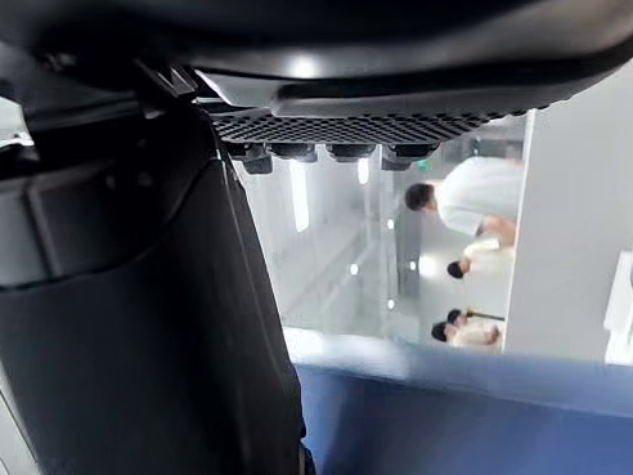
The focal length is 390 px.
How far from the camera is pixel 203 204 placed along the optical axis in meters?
0.06

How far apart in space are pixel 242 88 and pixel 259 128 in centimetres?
2.4

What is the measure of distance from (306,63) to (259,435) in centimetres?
6.7

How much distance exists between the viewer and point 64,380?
0.05m

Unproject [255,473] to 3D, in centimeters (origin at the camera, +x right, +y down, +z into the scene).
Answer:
(-1.2, 4.5, 7.3)

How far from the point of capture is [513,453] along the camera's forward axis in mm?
121

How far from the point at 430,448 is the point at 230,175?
105 mm

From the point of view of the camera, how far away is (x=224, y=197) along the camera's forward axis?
6.8 cm

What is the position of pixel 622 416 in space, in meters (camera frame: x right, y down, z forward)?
(0.091, 0.053, 0.121)

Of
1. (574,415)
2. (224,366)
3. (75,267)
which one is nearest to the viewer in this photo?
(75,267)

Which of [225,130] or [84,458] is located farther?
[225,130]

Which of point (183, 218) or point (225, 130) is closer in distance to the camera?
point (183, 218)

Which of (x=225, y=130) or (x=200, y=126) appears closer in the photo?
(x=200, y=126)

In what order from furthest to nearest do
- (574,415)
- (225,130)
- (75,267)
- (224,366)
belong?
(574,415) > (225,130) > (224,366) > (75,267)

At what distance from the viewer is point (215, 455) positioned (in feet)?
0.21

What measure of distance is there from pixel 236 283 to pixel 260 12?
4.3cm

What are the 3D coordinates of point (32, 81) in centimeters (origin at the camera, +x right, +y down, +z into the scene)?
(-3.6, -2.0, 4.8)

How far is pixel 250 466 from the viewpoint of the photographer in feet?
0.23

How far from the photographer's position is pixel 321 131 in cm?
9.6

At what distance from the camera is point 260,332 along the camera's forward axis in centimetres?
7.8

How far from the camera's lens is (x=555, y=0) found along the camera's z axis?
4.7 centimetres

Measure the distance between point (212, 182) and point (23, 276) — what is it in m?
0.03
